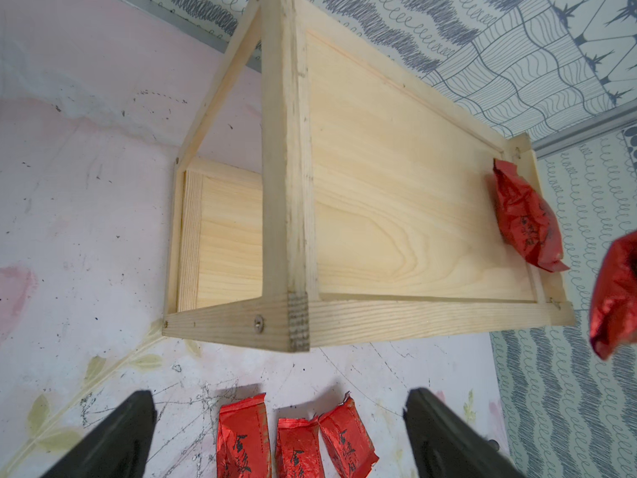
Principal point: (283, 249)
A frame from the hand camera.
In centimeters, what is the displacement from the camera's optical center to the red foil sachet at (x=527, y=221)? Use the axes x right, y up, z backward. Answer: (20.5, 1.9, -23.4)
